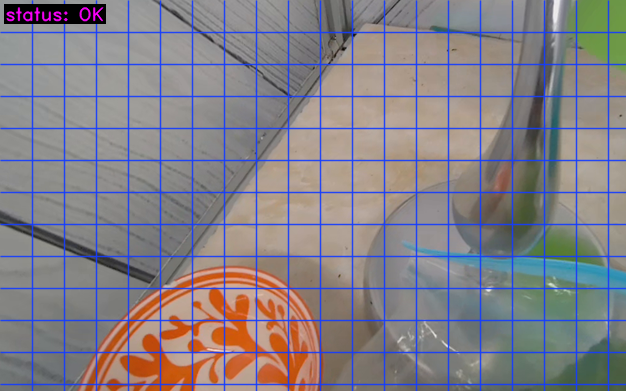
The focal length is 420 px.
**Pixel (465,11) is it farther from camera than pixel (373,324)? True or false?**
true

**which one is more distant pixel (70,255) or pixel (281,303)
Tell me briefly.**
In this photo, of pixel (70,255) and pixel (281,303), the more distant one is pixel (70,255).

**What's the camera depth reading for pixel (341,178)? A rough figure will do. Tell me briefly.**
Looking through the camera, pixel (341,178) is about 33 cm away.

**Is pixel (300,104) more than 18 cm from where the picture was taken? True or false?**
true

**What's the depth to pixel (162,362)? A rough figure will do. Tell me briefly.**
The depth of pixel (162,362) is 23 cm.

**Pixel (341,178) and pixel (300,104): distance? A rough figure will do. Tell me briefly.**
Pixel (341,178) and pixel (300,104) sit about 11 cm from each other.

